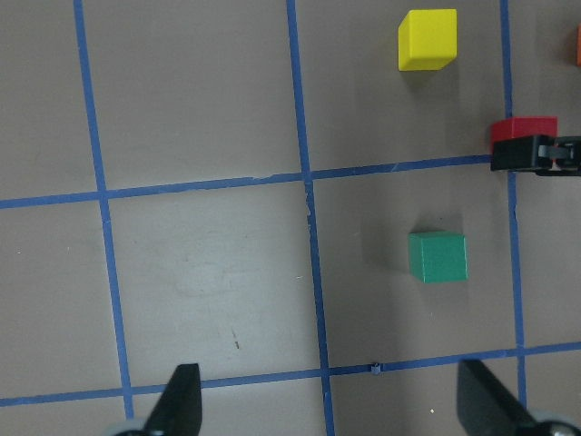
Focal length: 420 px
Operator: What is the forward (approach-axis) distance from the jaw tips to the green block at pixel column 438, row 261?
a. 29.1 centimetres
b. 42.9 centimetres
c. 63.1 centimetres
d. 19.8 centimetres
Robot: a
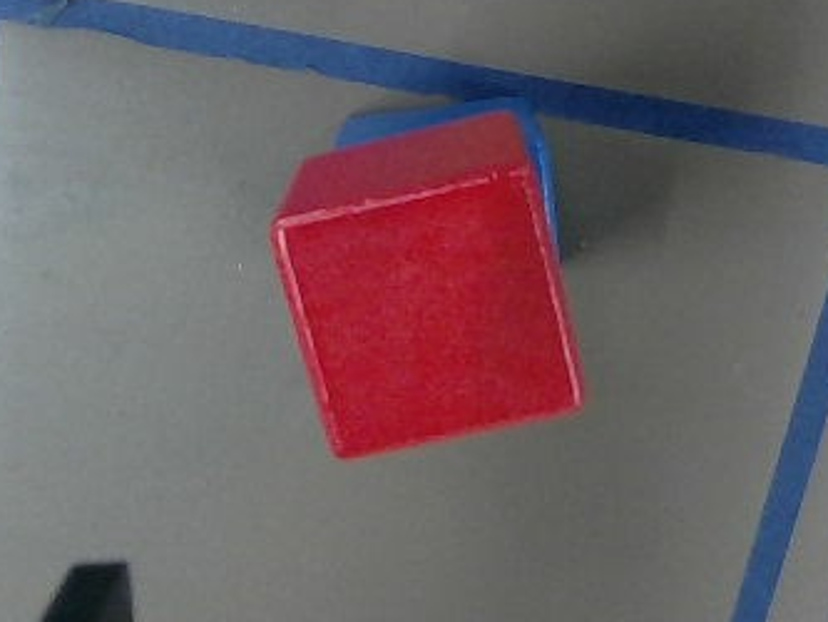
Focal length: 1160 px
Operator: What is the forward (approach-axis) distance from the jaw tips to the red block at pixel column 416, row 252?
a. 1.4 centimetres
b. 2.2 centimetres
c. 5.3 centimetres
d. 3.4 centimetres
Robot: c
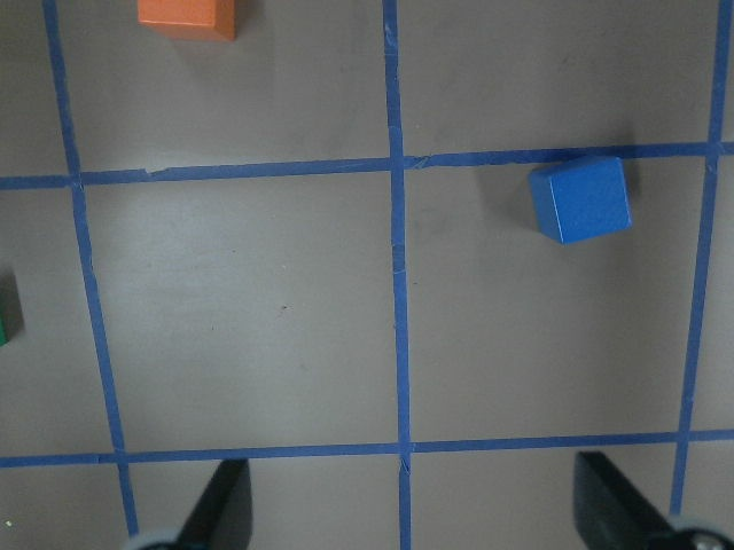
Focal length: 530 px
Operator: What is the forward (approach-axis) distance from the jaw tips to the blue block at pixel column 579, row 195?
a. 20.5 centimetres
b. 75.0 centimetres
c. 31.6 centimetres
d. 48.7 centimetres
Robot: a
